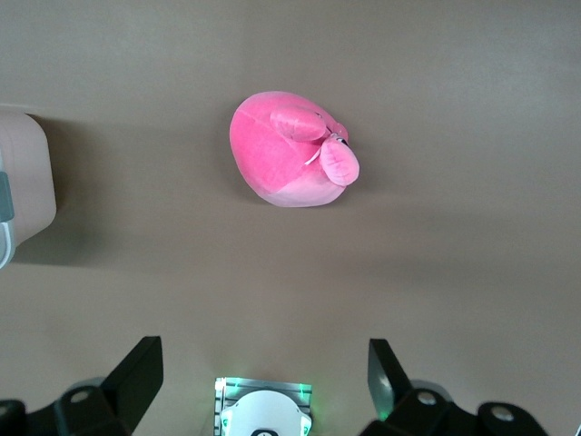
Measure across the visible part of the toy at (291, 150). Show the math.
Real size ≈ 18.1 cm
Edge pixels: (243, 102), (337, 197)
Size in pixels = √((337 - 243)² + (197 - 102)²) = 134 px
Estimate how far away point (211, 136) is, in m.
0.570
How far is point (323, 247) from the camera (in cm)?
62.6
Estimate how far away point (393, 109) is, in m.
0.555
